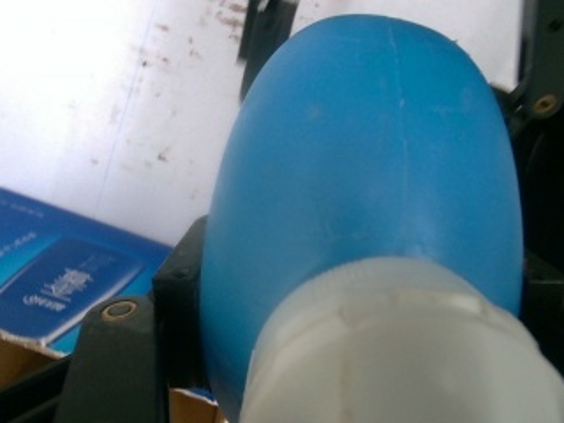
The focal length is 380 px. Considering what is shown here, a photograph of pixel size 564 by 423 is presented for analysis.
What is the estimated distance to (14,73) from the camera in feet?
1.041

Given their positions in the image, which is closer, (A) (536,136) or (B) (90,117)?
(B) (90,117)

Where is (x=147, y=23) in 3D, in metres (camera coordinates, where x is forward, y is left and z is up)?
(0.306, 0.106, 0.148)

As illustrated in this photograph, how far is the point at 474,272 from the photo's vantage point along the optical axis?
75 mm

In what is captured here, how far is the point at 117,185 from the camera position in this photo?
34.4 centimetres

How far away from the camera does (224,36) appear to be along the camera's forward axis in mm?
308

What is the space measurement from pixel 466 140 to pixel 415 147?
12mm

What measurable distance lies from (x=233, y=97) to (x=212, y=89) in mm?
19

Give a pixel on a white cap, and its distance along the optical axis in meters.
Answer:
[402, 351], 0.053 meters

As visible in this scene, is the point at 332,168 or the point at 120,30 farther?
the point at 120,30

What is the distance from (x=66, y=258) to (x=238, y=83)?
0.187 meters

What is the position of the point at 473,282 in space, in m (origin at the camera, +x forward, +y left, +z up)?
(0.075, -0.038, -0.014)

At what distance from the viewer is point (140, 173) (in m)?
0.341

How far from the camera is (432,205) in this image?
7.4cm

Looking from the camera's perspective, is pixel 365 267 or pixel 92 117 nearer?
pixel 365 267

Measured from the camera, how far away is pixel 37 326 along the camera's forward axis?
0.212 m

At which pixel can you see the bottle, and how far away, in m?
(367, 177), 0.075 m

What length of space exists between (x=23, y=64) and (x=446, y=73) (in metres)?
0.348

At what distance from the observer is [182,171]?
340mm
